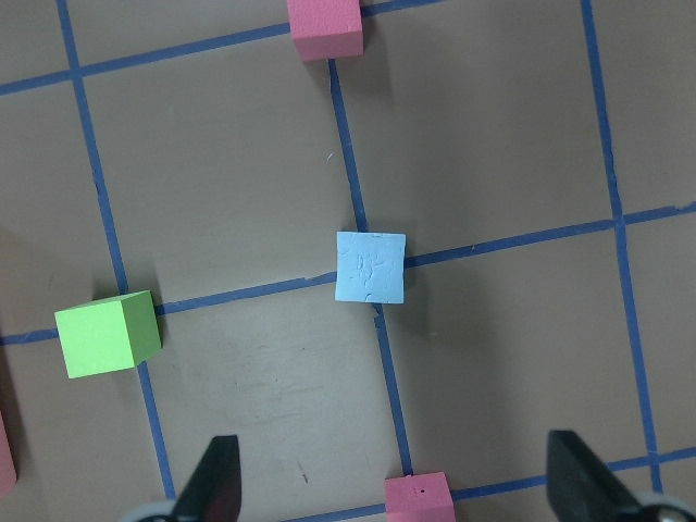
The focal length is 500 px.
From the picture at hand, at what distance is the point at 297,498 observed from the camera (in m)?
0.51

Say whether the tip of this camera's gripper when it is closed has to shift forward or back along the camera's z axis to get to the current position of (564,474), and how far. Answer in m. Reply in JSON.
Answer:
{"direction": "back", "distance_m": 0.027}

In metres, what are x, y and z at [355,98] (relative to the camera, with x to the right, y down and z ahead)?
(0.004, -0.155, 0.474)

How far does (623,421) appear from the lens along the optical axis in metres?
0.49

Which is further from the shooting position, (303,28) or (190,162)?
(190,162)

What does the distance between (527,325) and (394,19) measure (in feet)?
1.03

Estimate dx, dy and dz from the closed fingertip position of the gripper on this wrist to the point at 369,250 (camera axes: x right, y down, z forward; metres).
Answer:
(0.003, -0.068, 0.264)

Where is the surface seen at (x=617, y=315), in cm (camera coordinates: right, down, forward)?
(25.5, 5.1, 48.3)

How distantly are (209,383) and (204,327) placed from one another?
0.06 metres

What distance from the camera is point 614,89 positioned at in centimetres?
46.7

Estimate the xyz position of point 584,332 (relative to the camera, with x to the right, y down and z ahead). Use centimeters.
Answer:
(22.5, 6.7, 48.5)

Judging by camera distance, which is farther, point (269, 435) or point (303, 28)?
point (269, 435)

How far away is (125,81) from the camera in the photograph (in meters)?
0.48

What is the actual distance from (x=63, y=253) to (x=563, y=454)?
19.45 inches

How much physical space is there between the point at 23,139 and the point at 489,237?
45.7 cm

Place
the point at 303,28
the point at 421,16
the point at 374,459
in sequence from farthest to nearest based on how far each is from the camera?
the point at 374,459, the point at 421,16, the point at 303,28

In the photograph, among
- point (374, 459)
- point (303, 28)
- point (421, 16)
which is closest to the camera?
point (303, 28)

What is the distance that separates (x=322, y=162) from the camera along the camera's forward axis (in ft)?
1.57

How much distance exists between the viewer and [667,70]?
1.522 feet

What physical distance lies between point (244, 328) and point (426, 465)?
226 millimetres

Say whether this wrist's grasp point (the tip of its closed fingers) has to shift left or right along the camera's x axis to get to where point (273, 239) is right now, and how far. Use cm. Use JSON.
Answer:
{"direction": "left", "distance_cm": 8.7}

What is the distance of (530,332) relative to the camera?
1.596ft

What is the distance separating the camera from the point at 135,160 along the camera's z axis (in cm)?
48.3

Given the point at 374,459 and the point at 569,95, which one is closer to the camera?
the point at 569,95

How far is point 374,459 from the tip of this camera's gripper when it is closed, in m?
0.37

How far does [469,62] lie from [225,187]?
0.843 ft

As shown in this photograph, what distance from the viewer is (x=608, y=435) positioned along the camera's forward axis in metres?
0.49
